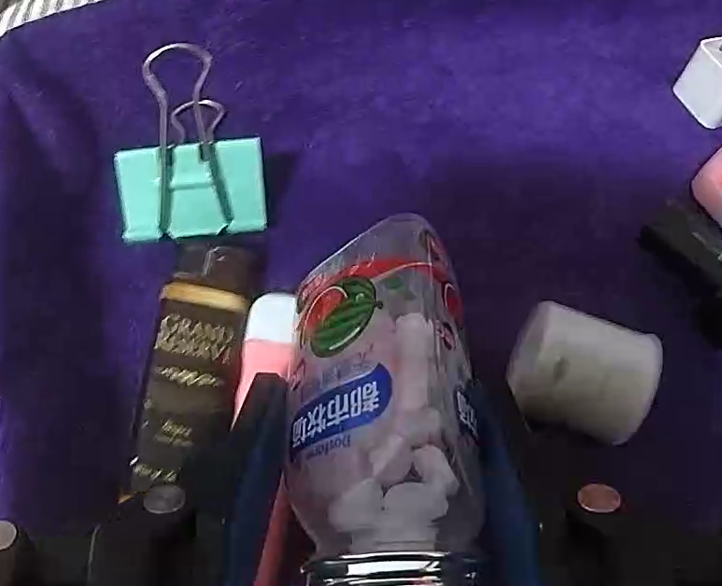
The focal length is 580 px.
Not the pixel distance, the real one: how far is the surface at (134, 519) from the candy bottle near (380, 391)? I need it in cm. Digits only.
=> 4.6
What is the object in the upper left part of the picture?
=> A binder clip
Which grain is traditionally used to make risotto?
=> Rice
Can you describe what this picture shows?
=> A gripper holds a clear bottle of pale candies with a watermelon on its label, above a purple cloth with several small objects scattered on it.
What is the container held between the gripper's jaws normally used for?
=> Holding candies
